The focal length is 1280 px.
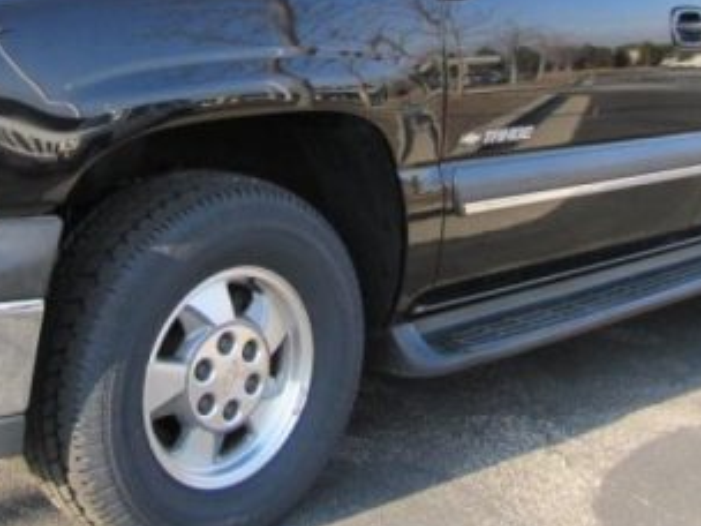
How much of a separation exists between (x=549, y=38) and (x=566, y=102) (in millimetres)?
201

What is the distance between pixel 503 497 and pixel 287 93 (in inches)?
49.5

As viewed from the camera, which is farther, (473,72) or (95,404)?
(473,72)

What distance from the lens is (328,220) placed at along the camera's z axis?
3243 mm

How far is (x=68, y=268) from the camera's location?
103 inches

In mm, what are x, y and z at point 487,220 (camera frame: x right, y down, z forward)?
(361, -114, 3434)

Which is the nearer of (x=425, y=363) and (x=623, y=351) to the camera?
(x=425, y=363)

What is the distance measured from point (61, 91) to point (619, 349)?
9.48ft

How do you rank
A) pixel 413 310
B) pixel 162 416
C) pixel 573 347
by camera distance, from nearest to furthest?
pixel 162 416 → pixel 413 310 → pixel 573 347

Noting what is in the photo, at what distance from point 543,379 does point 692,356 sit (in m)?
0.72

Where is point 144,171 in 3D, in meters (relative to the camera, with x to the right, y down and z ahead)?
(-0.46, -0.20, 2.82)

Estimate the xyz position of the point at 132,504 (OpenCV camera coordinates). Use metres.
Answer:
(-0.46, 0.51, 2.70)

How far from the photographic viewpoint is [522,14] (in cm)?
341

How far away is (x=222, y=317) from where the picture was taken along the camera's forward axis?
284 centimetres

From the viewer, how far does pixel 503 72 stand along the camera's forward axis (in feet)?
11.0

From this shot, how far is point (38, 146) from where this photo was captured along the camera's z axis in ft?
7.90

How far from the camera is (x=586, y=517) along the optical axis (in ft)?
10.8

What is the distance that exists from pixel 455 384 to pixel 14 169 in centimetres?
217

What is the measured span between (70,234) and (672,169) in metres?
2.19

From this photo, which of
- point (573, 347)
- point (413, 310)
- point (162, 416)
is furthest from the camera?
point (573, 347)

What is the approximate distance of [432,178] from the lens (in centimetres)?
323

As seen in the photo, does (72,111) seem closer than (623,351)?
Yes

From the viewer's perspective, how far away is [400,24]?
10.1 feet
